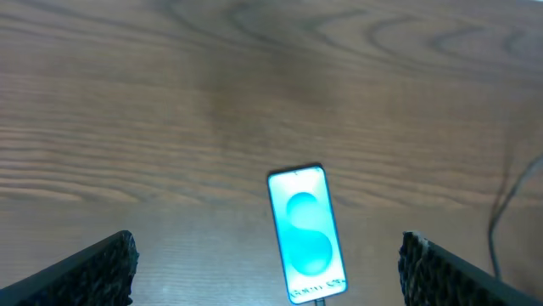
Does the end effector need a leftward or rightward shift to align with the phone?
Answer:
right
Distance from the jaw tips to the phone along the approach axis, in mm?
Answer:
179
